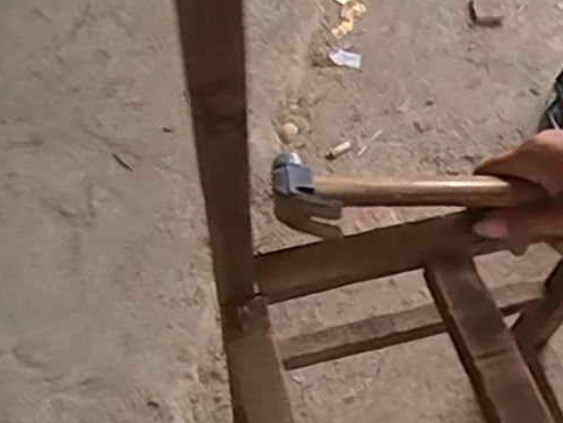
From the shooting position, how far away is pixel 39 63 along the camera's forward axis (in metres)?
0.998

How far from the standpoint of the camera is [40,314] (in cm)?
83.1

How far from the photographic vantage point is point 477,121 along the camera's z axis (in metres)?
1.021

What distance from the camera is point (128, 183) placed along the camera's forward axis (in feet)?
3.014

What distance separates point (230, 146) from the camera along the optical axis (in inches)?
13.33

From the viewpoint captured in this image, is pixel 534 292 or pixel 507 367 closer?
pixel 507 367

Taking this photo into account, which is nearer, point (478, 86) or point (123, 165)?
point (123, 165)

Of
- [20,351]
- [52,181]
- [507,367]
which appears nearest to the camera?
[507,367]

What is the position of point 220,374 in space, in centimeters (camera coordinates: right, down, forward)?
(-6.8, 17.9, 83.1)

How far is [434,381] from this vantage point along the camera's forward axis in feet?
2.758

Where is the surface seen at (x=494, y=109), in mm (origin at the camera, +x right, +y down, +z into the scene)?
(294, -142, 1030)

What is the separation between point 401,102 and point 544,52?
231 mm

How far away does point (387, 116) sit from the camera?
1.025 m

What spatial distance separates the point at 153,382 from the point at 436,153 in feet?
1.555

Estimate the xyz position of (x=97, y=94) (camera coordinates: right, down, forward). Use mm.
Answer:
(-247, -158, 983)

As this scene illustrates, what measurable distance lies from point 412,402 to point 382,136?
36.3cm

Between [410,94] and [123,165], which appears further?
[410,94]

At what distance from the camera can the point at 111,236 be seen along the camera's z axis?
0.870 meters

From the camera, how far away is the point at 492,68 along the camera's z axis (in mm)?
1068

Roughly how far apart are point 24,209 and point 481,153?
595mm

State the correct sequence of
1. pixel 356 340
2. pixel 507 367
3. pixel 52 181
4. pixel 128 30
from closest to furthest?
pixel 507 367, pixel 356 340, pixel 52 181, pixel 128 30

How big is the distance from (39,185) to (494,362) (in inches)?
24.98

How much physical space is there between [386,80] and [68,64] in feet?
1.461
